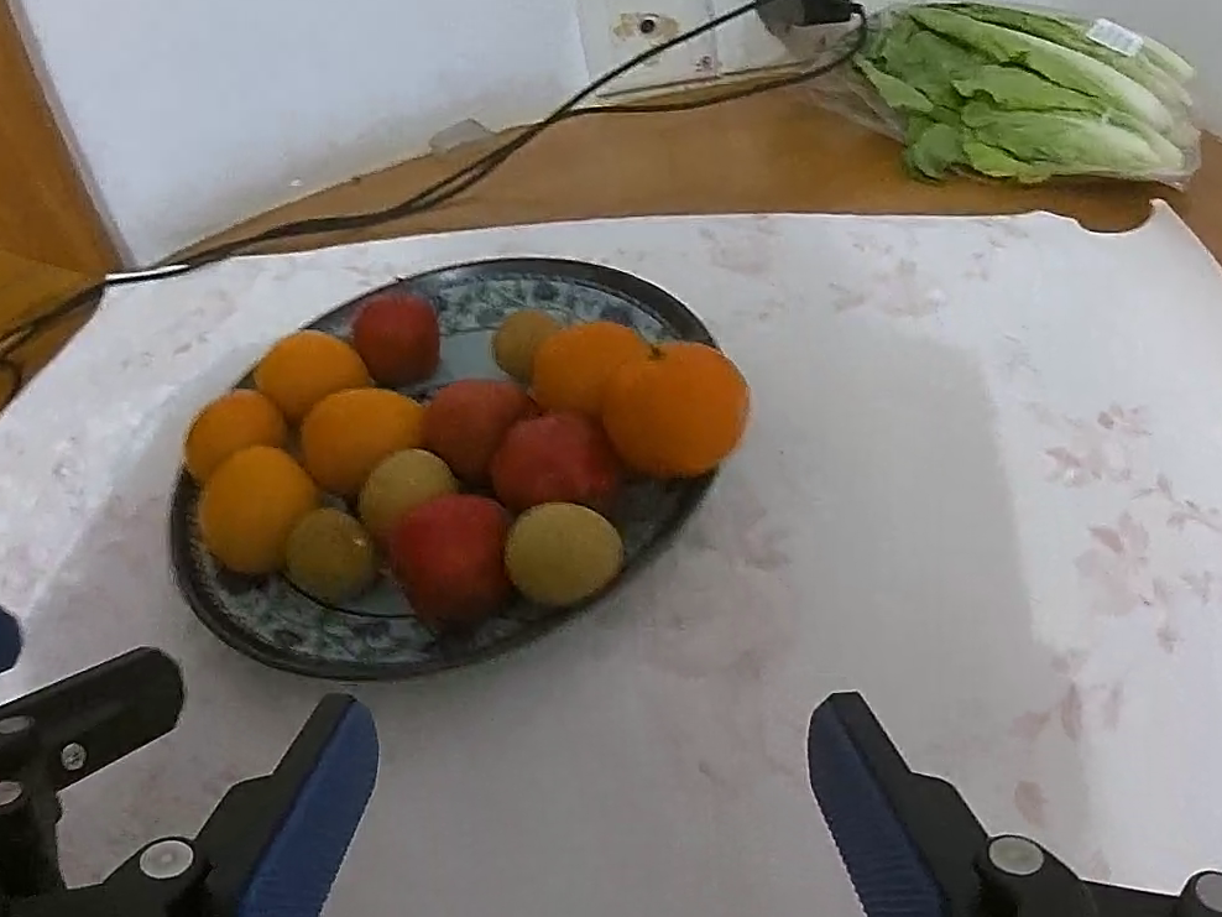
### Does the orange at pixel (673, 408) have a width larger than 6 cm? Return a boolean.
False

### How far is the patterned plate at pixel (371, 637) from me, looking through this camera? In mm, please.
Approx. 182 mm.

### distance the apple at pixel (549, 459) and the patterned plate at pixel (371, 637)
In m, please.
Approx. 0.063 m.

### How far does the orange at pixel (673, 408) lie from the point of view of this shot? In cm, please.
Approx. 17.2 cm.

